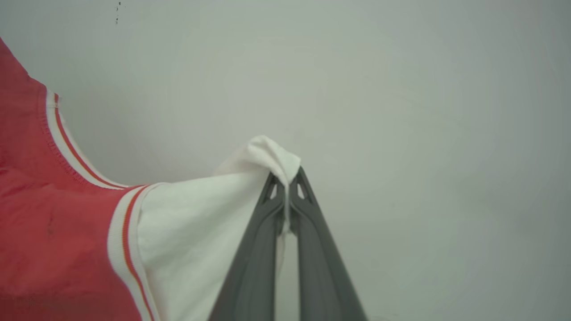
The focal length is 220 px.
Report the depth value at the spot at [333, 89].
0.347 metres

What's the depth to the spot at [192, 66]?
0.362 metres

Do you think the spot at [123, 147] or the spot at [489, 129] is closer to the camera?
the spot at [489, 129]

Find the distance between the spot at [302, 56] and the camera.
0.341 metres

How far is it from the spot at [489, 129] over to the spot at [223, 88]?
0.431 metres

